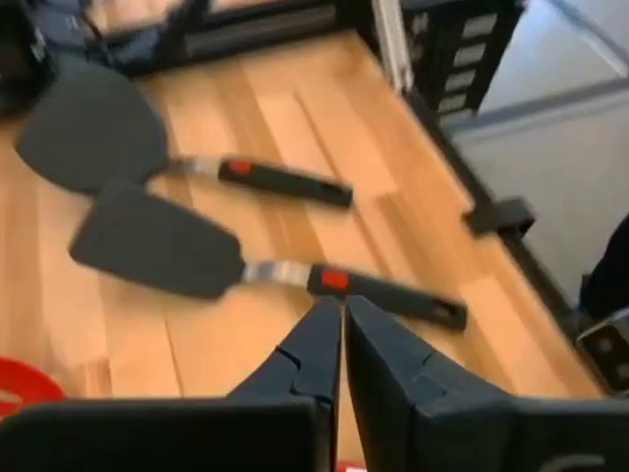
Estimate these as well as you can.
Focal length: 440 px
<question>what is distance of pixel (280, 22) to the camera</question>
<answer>Approx. 50.7 cm</answer>
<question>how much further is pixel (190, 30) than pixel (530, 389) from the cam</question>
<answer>Approx. 14.8 cm</answer>
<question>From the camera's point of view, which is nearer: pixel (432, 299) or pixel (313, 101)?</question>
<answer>Pixel (432, 299)</answer>
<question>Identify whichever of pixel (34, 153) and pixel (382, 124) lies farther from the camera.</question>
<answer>Pixel (382, 124)</answer>
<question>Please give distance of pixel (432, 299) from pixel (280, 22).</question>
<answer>Approx. 36.8 cm</answer>
